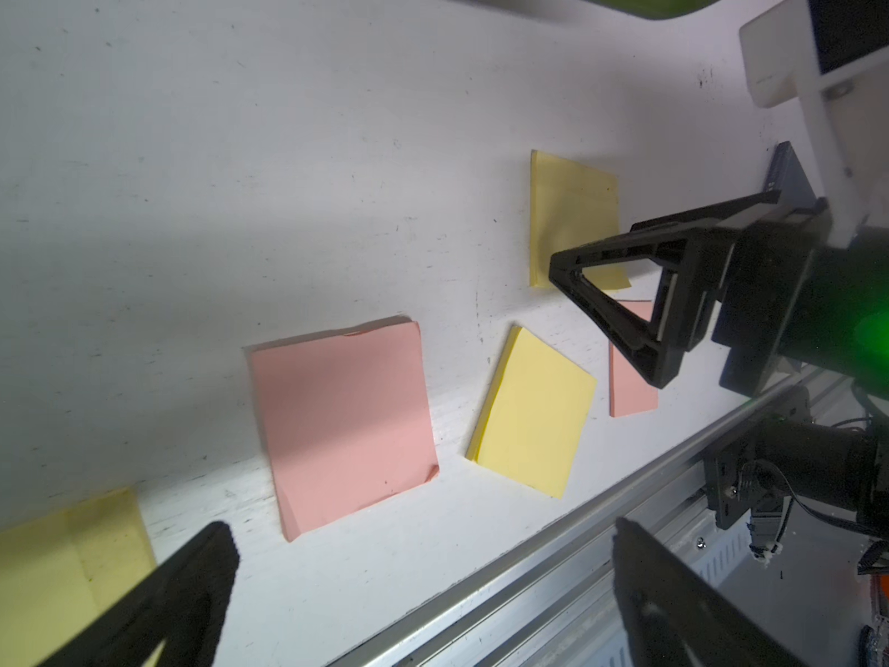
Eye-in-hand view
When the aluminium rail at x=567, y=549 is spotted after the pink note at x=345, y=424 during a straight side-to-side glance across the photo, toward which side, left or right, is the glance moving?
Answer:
right
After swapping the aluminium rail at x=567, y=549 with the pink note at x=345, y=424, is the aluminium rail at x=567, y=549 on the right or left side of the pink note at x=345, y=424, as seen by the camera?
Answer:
left
